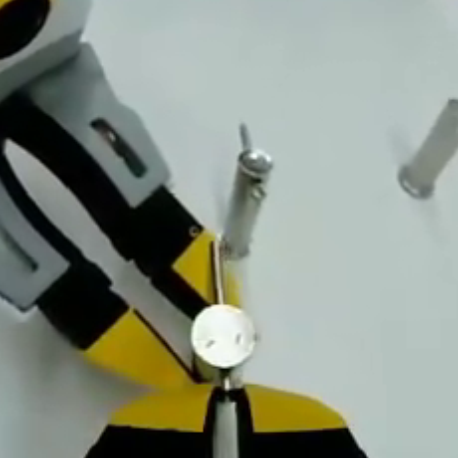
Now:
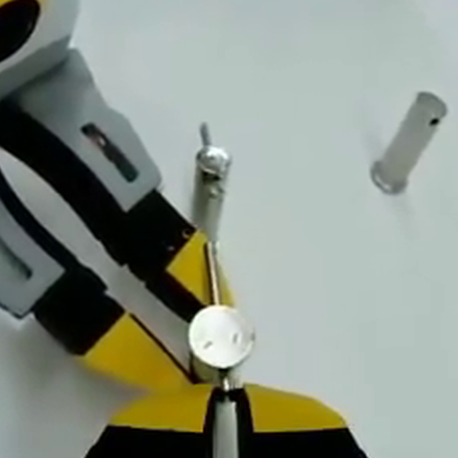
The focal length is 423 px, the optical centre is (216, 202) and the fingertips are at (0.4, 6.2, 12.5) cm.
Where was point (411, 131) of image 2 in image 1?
[440, 137]
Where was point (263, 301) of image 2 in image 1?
[283, 302]
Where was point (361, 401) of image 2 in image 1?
[369, 401]
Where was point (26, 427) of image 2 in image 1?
[33, 421]
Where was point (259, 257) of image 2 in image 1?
[289, 260]
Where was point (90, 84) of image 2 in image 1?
[101, 79]
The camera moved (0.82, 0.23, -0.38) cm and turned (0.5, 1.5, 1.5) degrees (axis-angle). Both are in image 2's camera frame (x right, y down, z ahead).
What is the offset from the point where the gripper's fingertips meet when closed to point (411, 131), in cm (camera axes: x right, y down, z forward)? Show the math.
Same point in image 1: (440, 137)
Lens distortion: too large to triangulate
Depth by eye ≈ 21.0 cm
Right of the camera ≈ 10.6 cm
Down from the camera ≈ -3.8 cm
From the fingertips = (right, down, depth) - fingertips = (10.6, -3.8, 21.0) - (0.4, 6.2, 12.5) = (10.2, -10.0, 8.5) cm
Would closing now pinch that exact spot? no
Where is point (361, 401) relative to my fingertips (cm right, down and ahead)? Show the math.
Same point in image 1: (369, 401)
Lens distortion: too large to triangulate
Depth by eye ≈ 16.7 cm
Right of the camera ≈ 6.5 cm
Down from the camera ≈ 8.9 cm
From the fingertips = (right, down, depth) - fingertips = (6.5, 8.9, 16.7) - (0.4, 6.2, 12.5) = (6.1, 2.7, 4.2) cm
Would closing now pinch that exact spot? no
